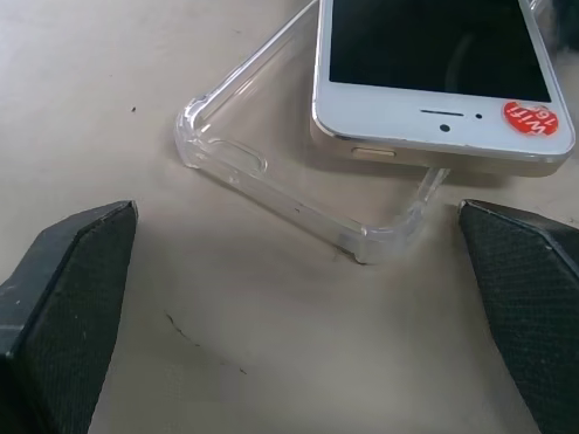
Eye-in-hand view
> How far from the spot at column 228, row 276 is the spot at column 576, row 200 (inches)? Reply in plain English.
It's about 3.3 inches.
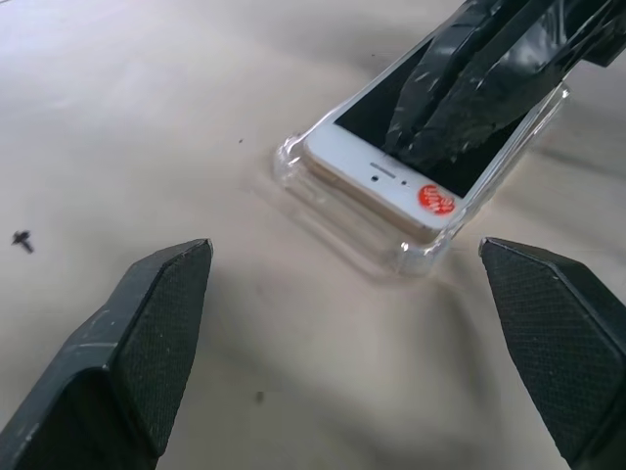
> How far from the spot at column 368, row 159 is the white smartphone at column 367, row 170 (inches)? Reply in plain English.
It's about 0.2 inches.
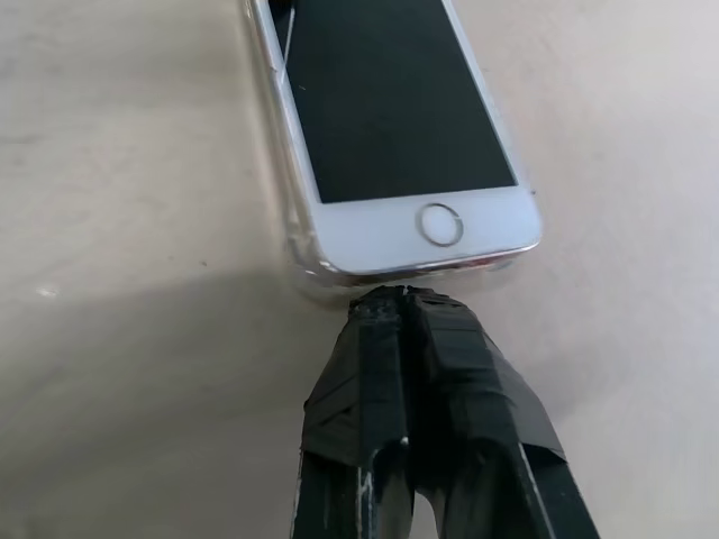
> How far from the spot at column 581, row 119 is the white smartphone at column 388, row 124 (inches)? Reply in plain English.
It's about 3.1 inches.
